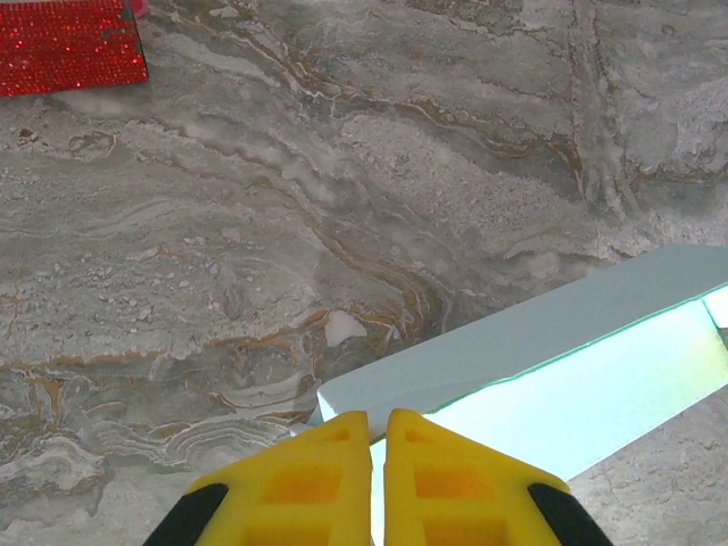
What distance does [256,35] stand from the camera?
0.270m

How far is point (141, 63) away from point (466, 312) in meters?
0.215

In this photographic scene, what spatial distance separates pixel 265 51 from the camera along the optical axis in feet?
0.882

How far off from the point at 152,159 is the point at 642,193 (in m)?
0.317

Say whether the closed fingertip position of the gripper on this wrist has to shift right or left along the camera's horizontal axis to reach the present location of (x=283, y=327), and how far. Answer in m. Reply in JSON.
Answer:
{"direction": "left", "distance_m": 0.045}

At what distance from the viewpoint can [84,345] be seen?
0.667 feet

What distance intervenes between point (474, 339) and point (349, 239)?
12.7cm

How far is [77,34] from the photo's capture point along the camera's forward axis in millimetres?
205

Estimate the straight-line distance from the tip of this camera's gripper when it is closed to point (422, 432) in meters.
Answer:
0.016

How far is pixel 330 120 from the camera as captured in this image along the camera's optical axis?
0.267m

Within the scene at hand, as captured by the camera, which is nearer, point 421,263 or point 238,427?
point 238,427

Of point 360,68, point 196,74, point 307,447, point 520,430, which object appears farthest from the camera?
point 360,68

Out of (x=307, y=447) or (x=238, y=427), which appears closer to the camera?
(x=307, y=447)

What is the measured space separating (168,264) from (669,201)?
13.11 inches

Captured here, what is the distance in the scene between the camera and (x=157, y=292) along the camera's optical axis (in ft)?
0.712

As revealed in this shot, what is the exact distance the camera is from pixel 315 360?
22.7 centimetres

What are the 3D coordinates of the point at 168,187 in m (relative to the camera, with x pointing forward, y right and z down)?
(0.232, -0.105, -0.045)

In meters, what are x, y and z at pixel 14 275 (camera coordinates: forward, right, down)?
(0.204, -0.164, 0.001)

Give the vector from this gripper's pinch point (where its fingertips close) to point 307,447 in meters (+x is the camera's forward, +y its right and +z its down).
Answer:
(-0.018, -0.012, -0.006)

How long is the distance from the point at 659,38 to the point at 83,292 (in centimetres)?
45.3

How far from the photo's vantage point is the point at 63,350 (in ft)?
0.658

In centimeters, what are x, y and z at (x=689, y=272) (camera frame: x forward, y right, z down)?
(15.5, 11.2, 0.0)

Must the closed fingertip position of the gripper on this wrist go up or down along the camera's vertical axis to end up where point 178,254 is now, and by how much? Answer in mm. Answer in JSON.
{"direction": "up", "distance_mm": 45}

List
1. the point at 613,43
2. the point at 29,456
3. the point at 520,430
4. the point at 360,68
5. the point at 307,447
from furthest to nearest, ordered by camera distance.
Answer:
the point at 613,43
the point at 360,68
the point at 29,456
the point at 520,430
the point at 307,447

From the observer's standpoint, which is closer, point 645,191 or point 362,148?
point 362,148

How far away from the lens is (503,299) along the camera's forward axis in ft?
0.862

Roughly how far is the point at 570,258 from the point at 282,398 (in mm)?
195
